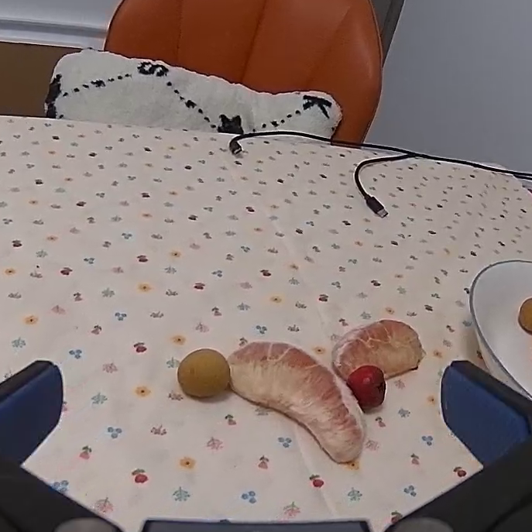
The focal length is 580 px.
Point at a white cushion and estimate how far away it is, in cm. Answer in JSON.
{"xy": [190, 94], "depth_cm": 91.0}
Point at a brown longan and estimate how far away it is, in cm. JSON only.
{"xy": [205, 374], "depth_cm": 30.0}
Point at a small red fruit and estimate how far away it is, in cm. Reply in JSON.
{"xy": [368, 386], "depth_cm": 31.8}
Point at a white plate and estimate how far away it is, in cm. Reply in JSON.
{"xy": [500, 324], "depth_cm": 41.3}
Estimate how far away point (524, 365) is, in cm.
38.7
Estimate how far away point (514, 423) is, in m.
0.099
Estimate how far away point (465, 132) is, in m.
1.541
